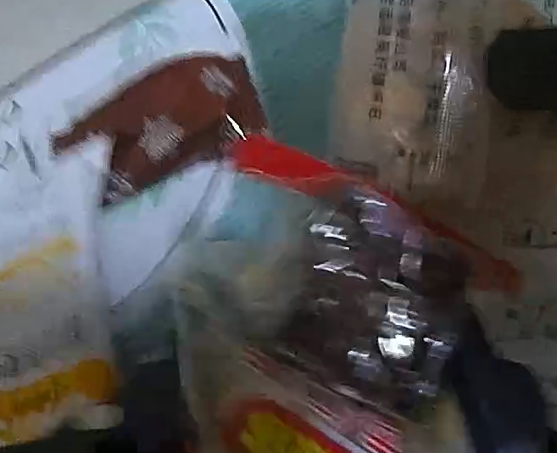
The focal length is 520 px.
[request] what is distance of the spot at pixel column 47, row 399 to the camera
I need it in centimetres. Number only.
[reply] 11.5
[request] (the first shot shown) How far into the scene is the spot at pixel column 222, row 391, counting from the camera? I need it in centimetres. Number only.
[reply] 9.7
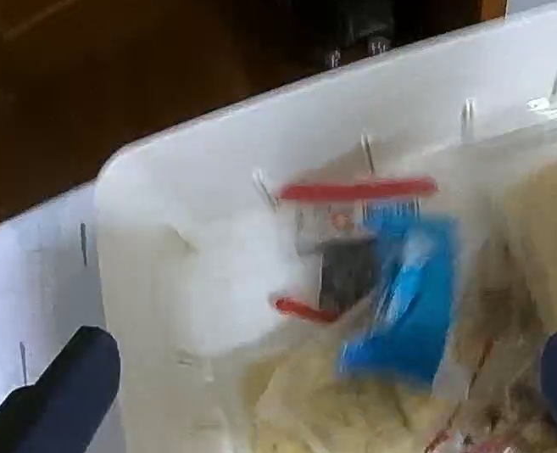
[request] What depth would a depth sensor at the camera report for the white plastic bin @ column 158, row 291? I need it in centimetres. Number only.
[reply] 25.0
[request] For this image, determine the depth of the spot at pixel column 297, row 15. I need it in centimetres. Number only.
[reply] 103.5
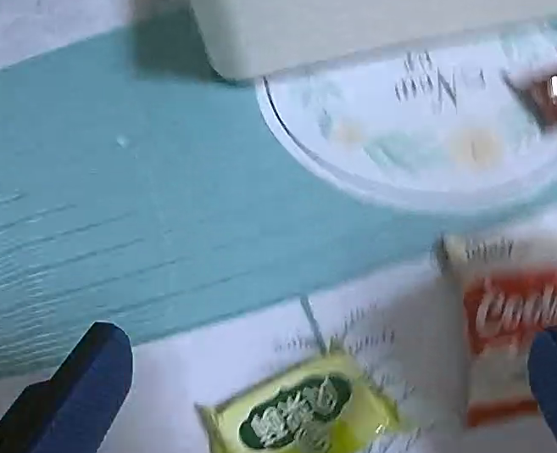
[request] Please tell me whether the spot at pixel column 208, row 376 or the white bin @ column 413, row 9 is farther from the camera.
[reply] white bin @ column 413, row 9
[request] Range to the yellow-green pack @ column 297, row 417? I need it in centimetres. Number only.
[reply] 18.4
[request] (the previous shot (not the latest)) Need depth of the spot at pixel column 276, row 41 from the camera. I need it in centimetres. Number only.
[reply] 121.6
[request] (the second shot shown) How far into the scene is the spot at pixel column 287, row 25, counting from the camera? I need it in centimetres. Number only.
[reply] 122.2
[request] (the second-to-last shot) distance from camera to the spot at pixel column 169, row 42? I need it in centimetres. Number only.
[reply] 130.5
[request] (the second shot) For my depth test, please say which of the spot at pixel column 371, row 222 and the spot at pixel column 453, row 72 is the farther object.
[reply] spot at pixel column 371, row 222
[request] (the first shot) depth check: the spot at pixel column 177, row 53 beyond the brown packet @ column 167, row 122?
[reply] Yes
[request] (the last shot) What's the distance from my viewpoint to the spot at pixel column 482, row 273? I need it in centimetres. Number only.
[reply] 20.8
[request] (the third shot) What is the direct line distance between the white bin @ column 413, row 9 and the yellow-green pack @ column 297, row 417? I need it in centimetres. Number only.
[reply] 22.1
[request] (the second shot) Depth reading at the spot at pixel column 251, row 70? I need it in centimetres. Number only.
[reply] 119.9
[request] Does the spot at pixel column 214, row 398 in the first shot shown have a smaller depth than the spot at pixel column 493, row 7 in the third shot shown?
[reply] Yes
